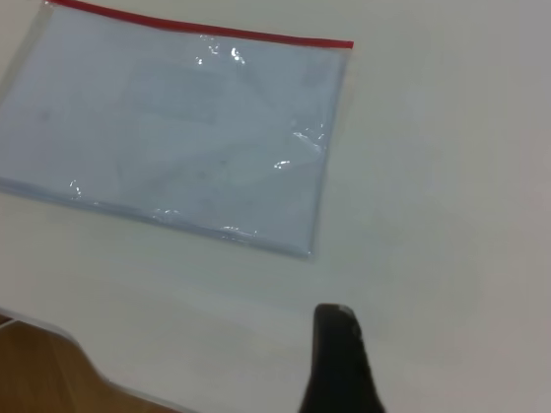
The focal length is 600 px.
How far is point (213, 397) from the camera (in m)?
0.439
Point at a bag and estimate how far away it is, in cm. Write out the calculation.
Pixel: (168, 128)
Endpoints: (1, 84), (328, 149)
Span in pixels = √((328 − 1)² + (149 − 84)²) = 333 px
Actual span ≈ 31.3 cm
Depth = focal length × actual span / span in pixels = 600 × 31.3 / 333 = 56.4 cm
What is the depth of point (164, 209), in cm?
51.3
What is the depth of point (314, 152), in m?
0.554
